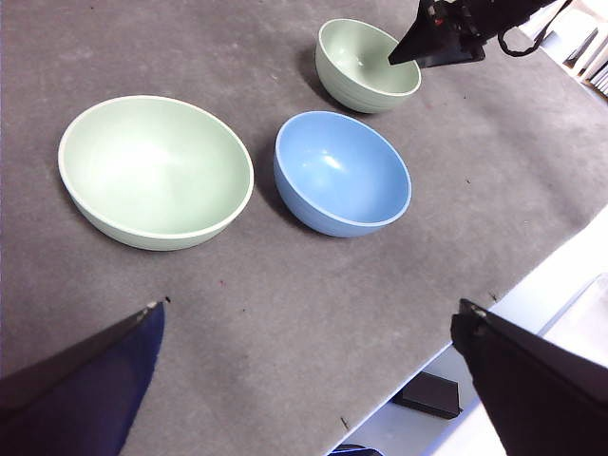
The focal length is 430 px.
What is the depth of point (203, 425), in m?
0.282
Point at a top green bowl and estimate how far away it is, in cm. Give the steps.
Position in the image: (343, 49)
Edge pixels: (325, 23), (395, 104)
Apparent size = sqrt((395 - 325)^2 + (104 - 23)^2) = 107 px
Real size: about 13.3 cm
Depth = focal length * real size / apparent size = 430 * 13.3 / 107 = 53.4 cm
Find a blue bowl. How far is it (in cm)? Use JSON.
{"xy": [343, 180], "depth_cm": 45.2}
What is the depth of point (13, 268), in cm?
29.6
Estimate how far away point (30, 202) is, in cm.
32.7
